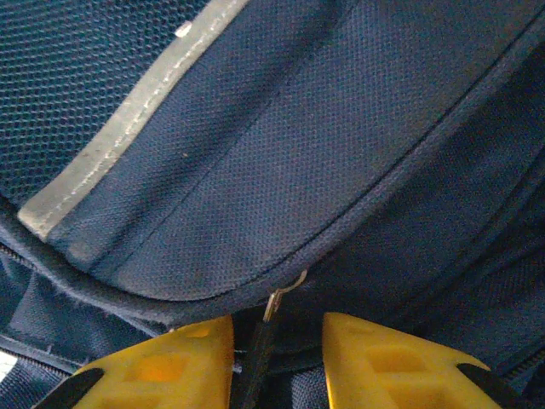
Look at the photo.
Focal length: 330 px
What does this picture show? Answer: It shows a close-up of a navy blue fabric bag with mesh, piping and a grey strip, with two yellow gripper fingers at the bottom edge.
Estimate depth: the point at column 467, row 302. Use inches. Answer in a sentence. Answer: The point at column 467, row 302 sits about 3.7 inches away.
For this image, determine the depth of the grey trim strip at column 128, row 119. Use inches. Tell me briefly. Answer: Looks like 3.1 inches.
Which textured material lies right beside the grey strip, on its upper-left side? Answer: Dark blue mesh
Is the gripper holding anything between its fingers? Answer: No, its fingers are open and not gripping anything, though a dark zipper pull or cord hangs in the gap between them.
